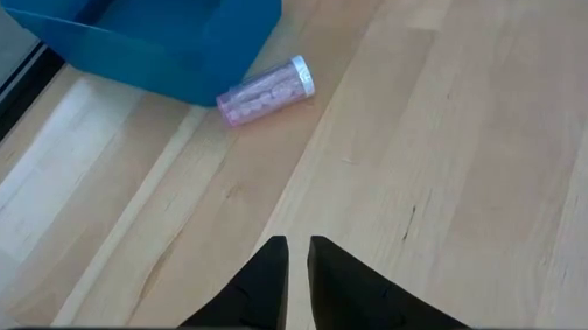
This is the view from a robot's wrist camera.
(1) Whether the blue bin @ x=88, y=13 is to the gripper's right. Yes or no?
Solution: No
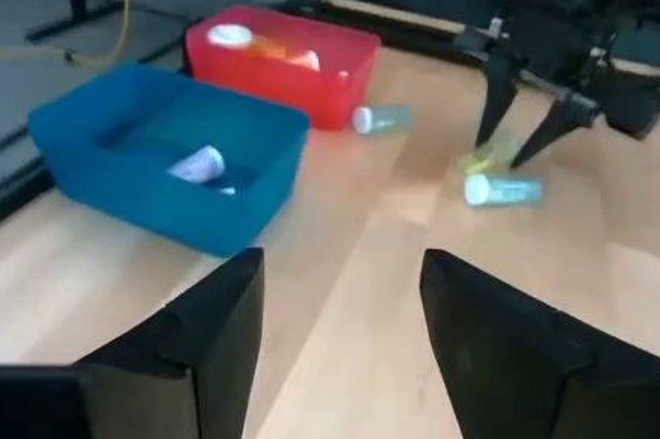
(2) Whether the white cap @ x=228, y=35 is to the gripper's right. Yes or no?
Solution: No
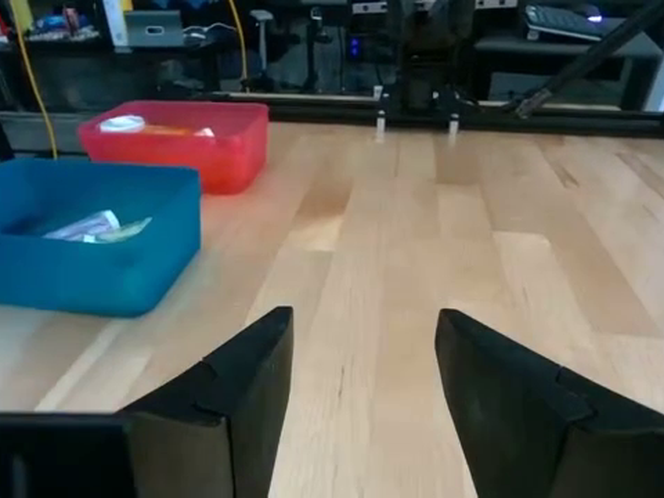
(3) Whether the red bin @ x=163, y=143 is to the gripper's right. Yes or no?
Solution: No
